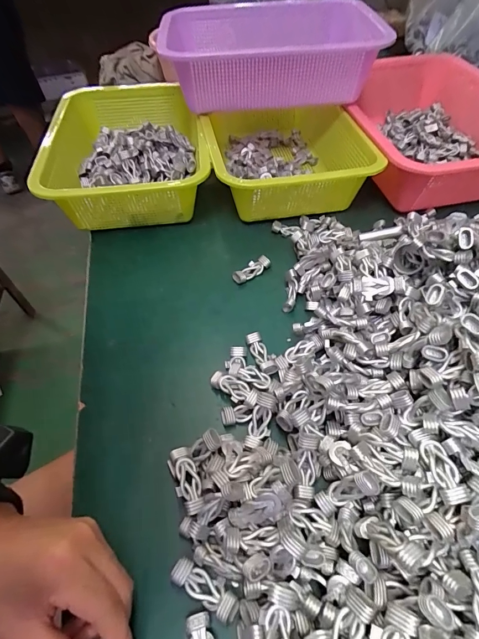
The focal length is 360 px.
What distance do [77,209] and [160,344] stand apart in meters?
0.190

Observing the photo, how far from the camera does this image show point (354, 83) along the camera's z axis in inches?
17.24

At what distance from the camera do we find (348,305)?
0.328 meters

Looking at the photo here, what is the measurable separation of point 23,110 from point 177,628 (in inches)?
72.74

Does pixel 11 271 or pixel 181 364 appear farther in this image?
pixel 11 271

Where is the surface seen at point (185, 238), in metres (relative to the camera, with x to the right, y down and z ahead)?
(-0.066, -0.098, 0.434)

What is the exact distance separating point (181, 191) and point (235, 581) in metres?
0.344

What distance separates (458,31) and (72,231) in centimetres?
149.8

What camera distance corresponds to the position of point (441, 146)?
507 millimetres

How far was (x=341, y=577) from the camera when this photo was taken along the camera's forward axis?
0.206 metres

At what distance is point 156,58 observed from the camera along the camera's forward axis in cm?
62.5

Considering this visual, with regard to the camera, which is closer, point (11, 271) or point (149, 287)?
point (149, 287)

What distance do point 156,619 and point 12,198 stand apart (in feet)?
5.815

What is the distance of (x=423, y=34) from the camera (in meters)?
0.732

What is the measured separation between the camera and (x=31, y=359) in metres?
1.122

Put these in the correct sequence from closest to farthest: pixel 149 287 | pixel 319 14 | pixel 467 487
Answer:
pixel 467 487 < pixel 149 287 < pixel 319 14

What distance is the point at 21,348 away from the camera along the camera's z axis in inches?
45.04

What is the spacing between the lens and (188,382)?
32.2cm

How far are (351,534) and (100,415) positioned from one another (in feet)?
0.693

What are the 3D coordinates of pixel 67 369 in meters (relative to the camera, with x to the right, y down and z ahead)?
(-0.540, 0.156, 1.122)

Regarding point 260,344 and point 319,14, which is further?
point 319,14

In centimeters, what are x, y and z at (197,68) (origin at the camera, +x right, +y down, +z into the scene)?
(-4.6, -27.8, 39.5)

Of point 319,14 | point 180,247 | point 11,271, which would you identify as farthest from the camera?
point 11,271
